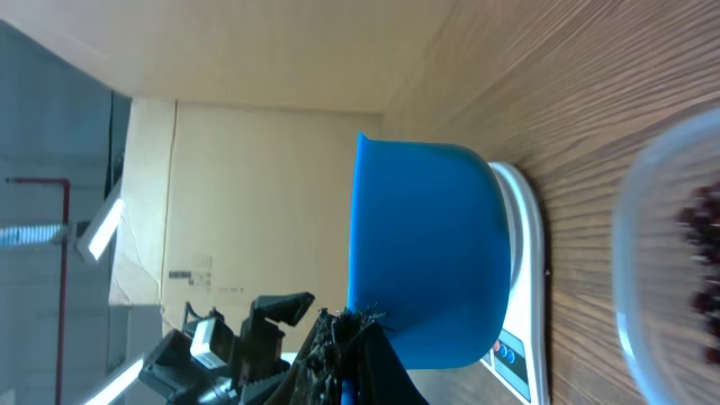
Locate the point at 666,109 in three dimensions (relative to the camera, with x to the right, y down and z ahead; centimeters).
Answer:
(18.0, -5.3, 21.0)

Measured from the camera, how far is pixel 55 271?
7.723ft

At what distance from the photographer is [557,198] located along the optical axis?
0.31 meters

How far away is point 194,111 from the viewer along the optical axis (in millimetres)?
1068

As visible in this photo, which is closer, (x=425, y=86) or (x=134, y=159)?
(x=425, y=86)

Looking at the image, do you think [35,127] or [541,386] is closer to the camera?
[541,386]

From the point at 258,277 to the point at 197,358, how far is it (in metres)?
0.70

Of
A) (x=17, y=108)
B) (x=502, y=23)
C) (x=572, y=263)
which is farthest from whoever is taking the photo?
(x=17, y=108)

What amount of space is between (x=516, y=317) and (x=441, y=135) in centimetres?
36.0

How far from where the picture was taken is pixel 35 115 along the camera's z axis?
7.260 feet

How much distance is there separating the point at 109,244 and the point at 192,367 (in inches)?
79.76

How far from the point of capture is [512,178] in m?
0.34

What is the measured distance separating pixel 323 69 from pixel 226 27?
9.20 inches

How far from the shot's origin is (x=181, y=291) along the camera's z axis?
3.468 feet

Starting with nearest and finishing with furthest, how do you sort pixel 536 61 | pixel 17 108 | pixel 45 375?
1. pixel 536 61
2. pixel 17 108
3. pixel 45 375

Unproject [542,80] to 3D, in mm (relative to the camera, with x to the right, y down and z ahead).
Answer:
(169, -110, 330)

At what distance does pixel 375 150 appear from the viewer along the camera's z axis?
11.7 cm

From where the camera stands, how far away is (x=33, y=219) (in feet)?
7.24

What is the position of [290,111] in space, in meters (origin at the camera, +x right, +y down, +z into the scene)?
(-0.203, -0.273, 1.119)

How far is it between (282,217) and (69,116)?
2.03m

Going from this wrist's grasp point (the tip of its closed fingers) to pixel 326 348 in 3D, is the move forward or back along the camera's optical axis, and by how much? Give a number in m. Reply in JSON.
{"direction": "back", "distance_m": 0.023}

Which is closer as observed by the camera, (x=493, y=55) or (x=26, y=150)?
(x=493, y=55)

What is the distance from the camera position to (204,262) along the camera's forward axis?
106.8 centimetres

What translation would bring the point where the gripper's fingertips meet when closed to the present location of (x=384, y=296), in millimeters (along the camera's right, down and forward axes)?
(8, -8, 7)

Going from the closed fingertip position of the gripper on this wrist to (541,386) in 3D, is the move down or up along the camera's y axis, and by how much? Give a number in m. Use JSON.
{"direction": "down", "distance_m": 0.121}

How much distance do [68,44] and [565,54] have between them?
920mm

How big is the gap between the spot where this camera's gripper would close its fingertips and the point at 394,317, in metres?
0.01
